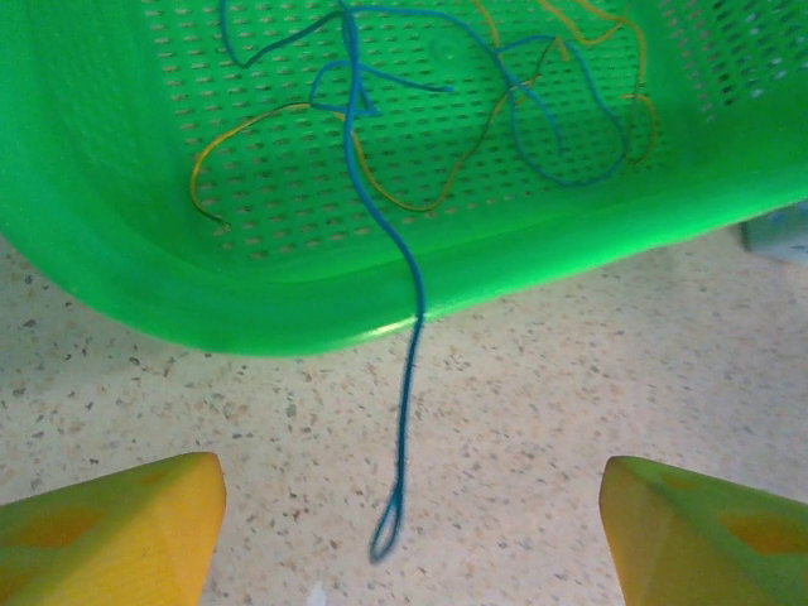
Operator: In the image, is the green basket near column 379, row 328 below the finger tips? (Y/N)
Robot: N
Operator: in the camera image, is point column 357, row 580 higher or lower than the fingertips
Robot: lower
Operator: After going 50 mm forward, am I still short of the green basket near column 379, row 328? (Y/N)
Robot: N
